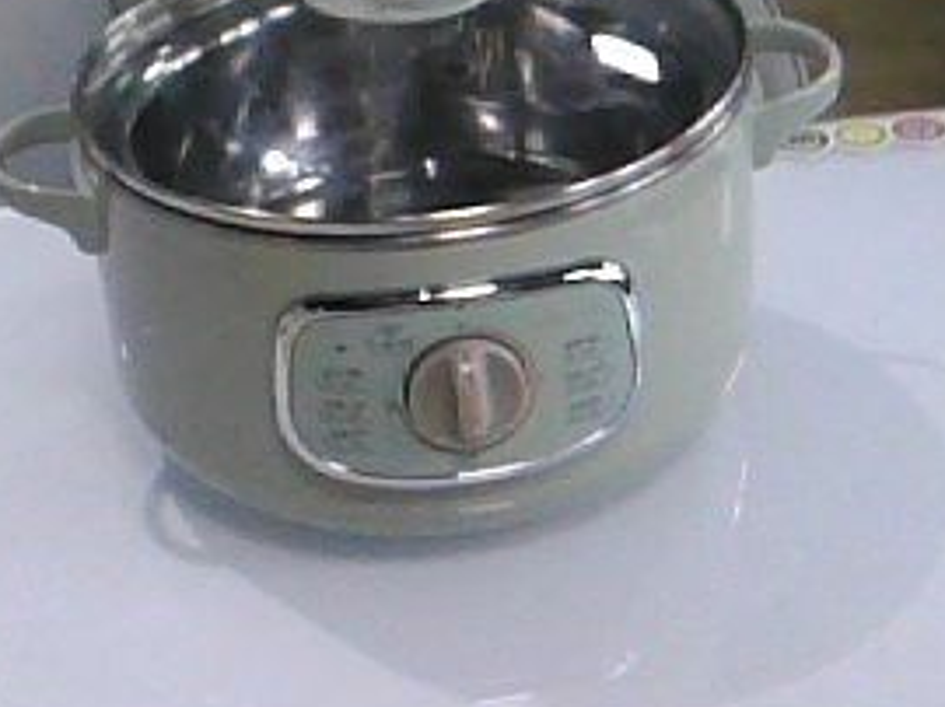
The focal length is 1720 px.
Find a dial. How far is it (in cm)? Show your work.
Location: (467, 390)
Endpoints: (407, 393), (530, 393)
Size in pixels = 530 - 407 = 123 px
Physical size ~ 3.9 cm
Depth = focal length * physical size / size in pixels = 1720 * 3.9 / 123 = 54.5 cm
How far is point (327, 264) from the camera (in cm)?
53.2
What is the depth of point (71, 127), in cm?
59.9
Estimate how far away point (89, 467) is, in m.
0.68
